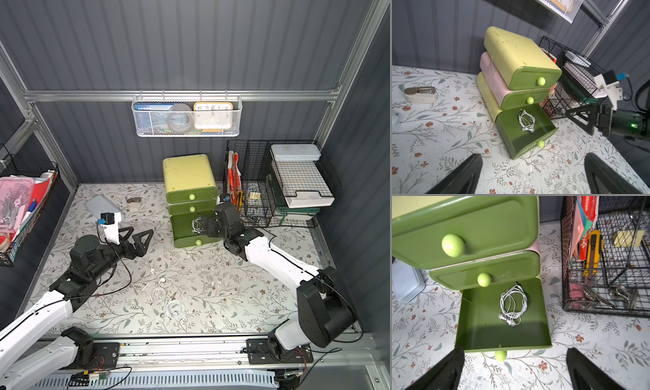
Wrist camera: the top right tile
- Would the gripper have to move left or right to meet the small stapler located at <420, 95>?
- Left.
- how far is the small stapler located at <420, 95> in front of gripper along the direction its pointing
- About 213 mm.
